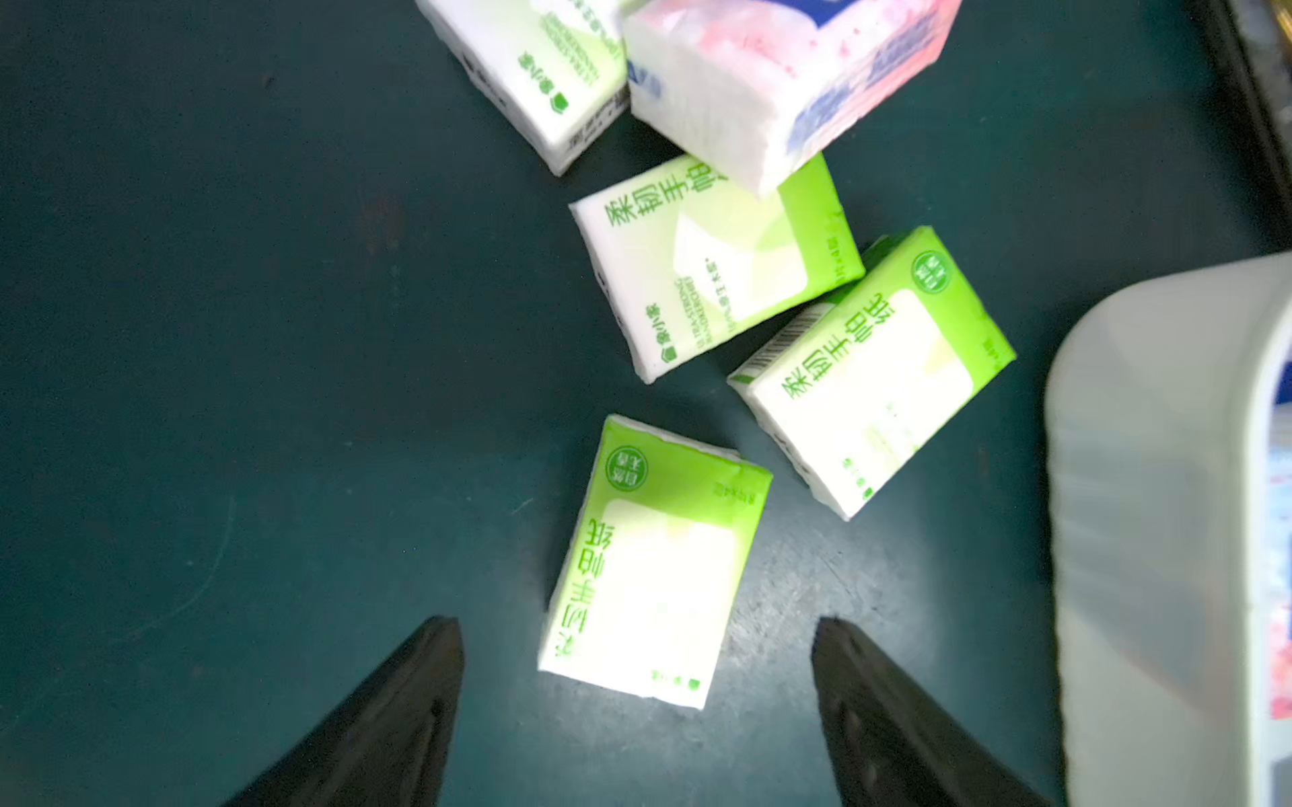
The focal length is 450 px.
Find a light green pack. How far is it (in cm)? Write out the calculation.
Location: (675, 500)
Edges: (572, 540), (736, 589)
Size in pixels = sqrt((736 - 572)^2 + (589 - 540)^2) = 171 px
Real size: about 5.1 cm
Depth = focal length * real size / size in pixels = 450 * 5.1 / 171 = 13.4 cm
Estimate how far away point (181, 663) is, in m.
0.15
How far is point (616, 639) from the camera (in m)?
0.13
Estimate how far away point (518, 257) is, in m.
0.15
